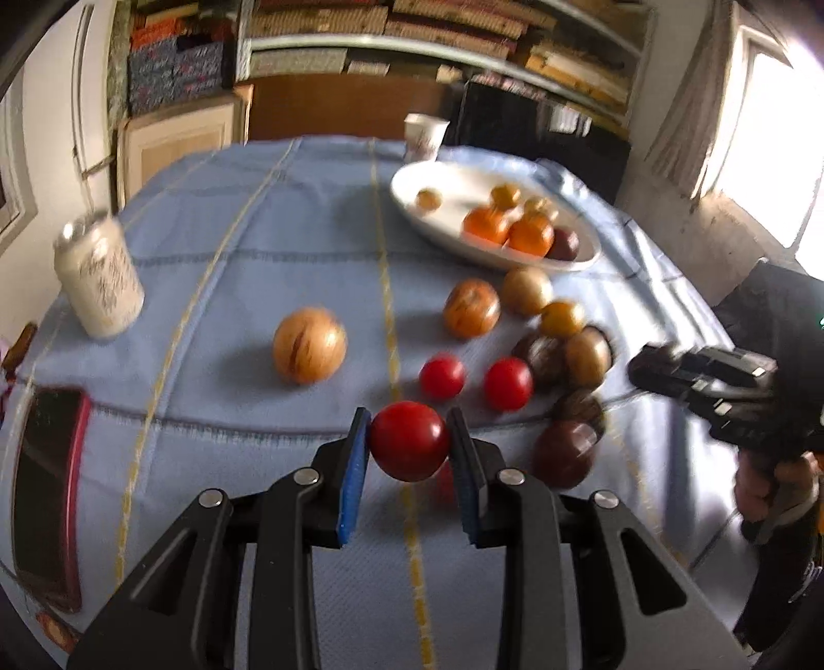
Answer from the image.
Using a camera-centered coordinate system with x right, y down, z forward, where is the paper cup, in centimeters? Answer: 2.9, -34.4, 44.3
